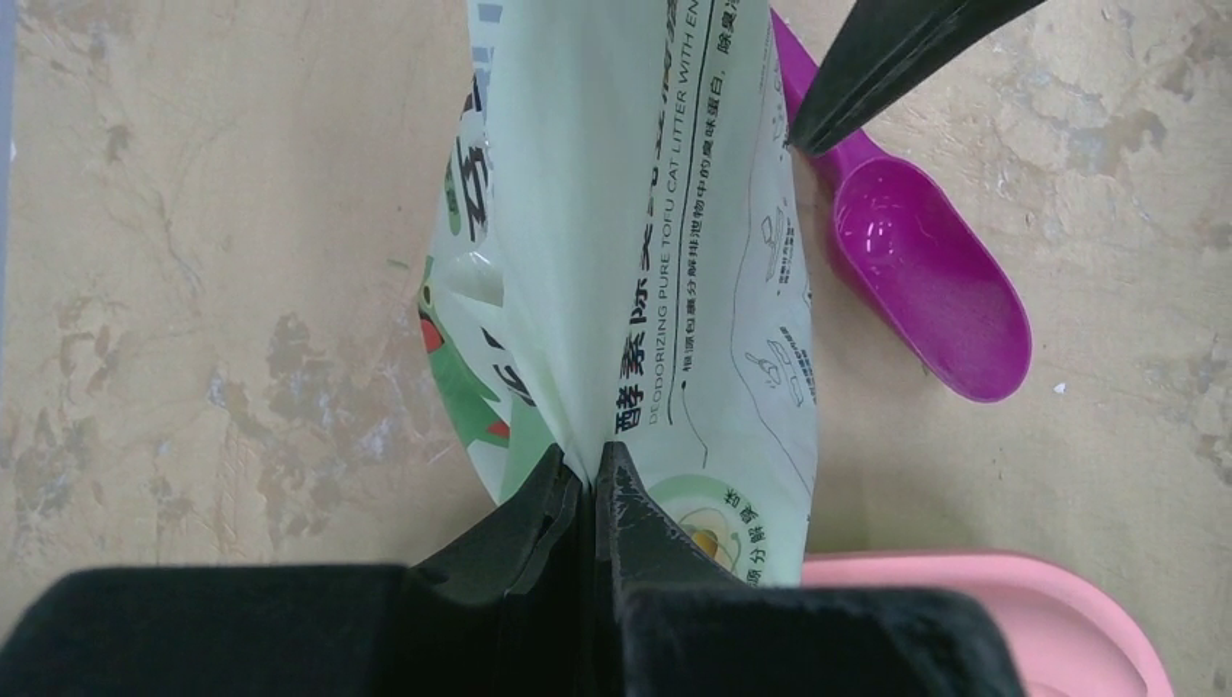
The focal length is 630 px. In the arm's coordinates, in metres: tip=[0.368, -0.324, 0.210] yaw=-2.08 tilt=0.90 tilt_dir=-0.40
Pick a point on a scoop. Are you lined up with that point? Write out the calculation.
Scoop: at (913, 260)
Where the gripper would land, going straight down: (658, 420)
Error right in the picture ≈ 0.128 m
Error up in the picture ≈ 0.081 m
Picture right, in the arm's axes = (cos(yaw), sin(yaw)) = (cos(-2.08), sin(-2.08)) = (-0.487, -0.873)
Picture up, in the arm's axes = (-sin(yaw), cos(yaw)) = (0.873, -0.487)
Move = error right * picture right + error up * picture up = 0.128 * (-0.487, -0.873) + 0.081 * (0.873, -0.487) = (0.008, -0.151) m
Goal = tip + move = (0.368, -0.324) + (0.008, -0.151) = (0.376, -0.475) m
Length of the move = sqrt(0.008^2 + (-0.151)^2) = 0.151 m
Lined up (within 0.02 m)? 0.151 >= 0.02, so no
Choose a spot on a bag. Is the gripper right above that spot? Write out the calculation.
Bag: at (613, 294)
Where the gripper would land, going straight down: (658, 420)
Error right in the picture ≈ 0.008 m (as if seen from straight overhead; perspective puts the point's pixel left of the landing spot)
Error up in the picture ≈ 0.038 m
Picture right, in the arm's axes = (cos(yaw), sin(yaw)) = (cos(-2.08), sin(-2.08)) = (-0.487, -0.873)
Picture up, in the arm's axes = (-sin(yaw), cos(yaw)) = (0.873, -0.487)
Move = error right * picture right + error up * picture up = 0.008 * (-0.487, -0.873) + 0.038 * (0.873, -0.487) = (0.029, -0.025) m
Goal = tip + move = (0.368, -0.324) + (0.029, -0.025) = (0.397, -0.349) m
Length of the move = sqrt(0.029^2 + (-0.025)^2) = 0.038 m
Lined up (within 0.02 m)? 0.038 >= 0.02, so no
